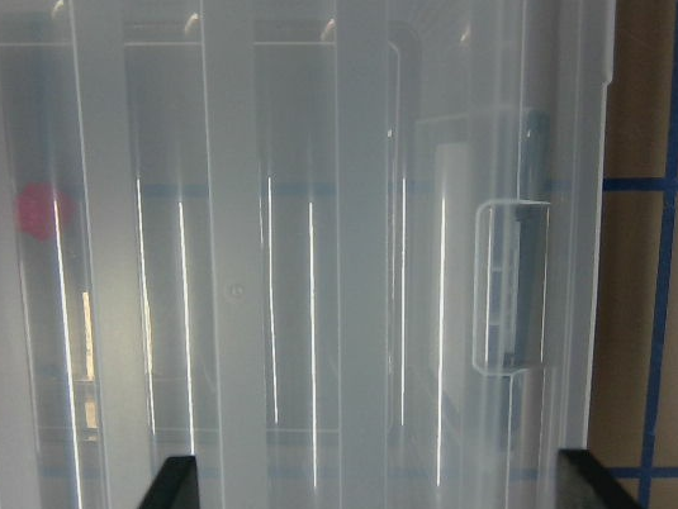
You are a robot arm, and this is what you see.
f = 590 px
> How far is the point at (x=311, y=428) from where the picture was taken (centimetres)?
About 48 cm.
> What's the length of the vector from the point at (x=653, y=179) to the point at (x=165, y=267) (centimetres)?
About 38 cm.
> Camera distance of the point at (x=643, y=147) (centimetres)?
About 45 cm.
